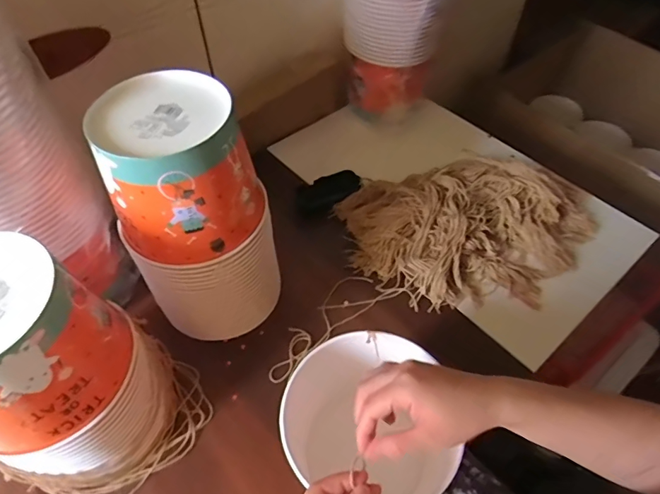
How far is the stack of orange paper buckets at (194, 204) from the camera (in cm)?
51.7
